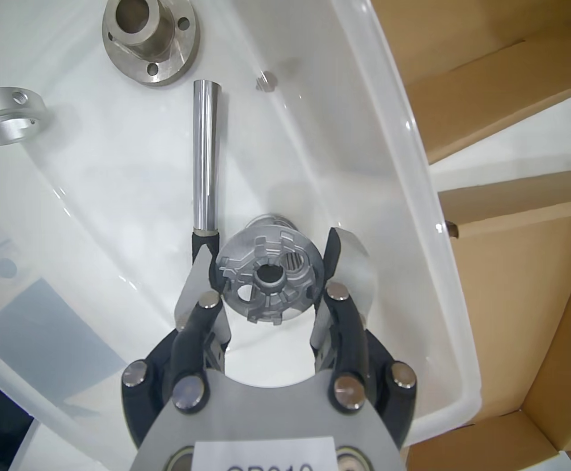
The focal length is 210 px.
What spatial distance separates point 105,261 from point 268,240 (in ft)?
0.491

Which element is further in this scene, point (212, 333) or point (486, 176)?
point (486, 176)

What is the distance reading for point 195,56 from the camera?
0.120 m

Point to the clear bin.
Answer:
(402, 177)

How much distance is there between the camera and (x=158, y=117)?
0.433 feet

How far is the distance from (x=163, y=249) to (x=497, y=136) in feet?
0.857

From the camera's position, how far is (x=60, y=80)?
0.122 m

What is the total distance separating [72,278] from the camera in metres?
0.170

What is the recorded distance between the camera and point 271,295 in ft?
0.336

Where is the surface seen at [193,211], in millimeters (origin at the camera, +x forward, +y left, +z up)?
(151, 64, 15)

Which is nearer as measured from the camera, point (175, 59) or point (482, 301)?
point (175, 59)

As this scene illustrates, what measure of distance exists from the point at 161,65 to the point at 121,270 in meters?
0.150

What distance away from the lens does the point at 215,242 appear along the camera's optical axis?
0.511 ft

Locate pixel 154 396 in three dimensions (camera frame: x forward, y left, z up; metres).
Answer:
(0.063, 0.040, -0.050)

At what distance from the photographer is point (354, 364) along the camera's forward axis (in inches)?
2.55

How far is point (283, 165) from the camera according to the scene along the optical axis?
14.3 cm

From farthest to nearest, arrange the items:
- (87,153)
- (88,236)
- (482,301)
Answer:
1. (482,301)
2. (88,236)
3. (87,153)

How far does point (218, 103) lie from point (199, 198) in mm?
62

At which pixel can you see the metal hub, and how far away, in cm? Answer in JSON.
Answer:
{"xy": [267, 278], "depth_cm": 10.1}
